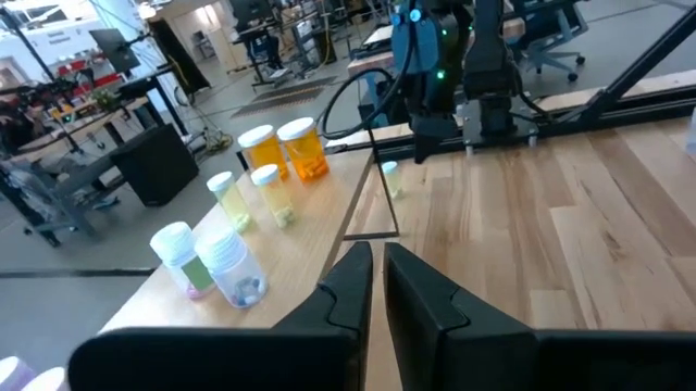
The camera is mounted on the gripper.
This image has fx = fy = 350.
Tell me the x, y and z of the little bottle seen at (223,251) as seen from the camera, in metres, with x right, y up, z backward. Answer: -0.091, -0.038, -0.254
